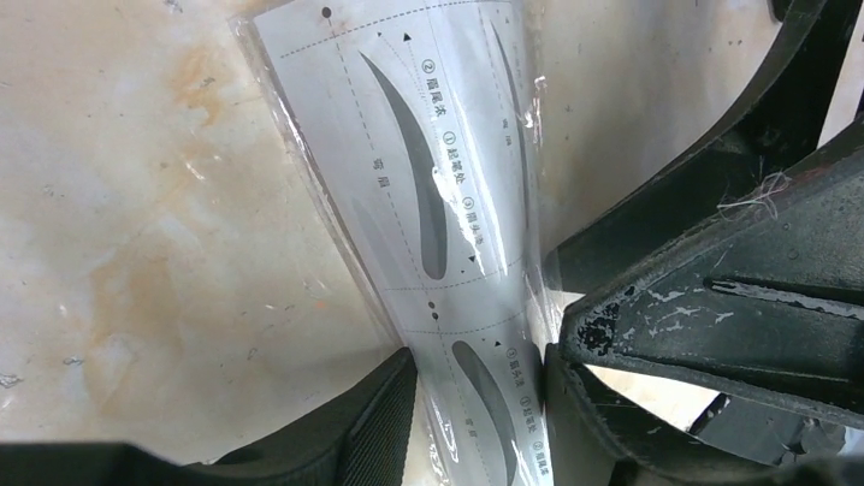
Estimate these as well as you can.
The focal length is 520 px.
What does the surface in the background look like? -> It is a smooth, shiny cream-coloured surface with tan patches and some specks of dirt.
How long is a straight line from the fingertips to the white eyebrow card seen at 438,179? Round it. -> It's 0.05 meters.
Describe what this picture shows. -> Black gripper fingers are around a clear plastic packet holding a white sheet with grey eyebrow shapes and Chinese writing, above a cream and tan surface, with a scuffed black object on the right.
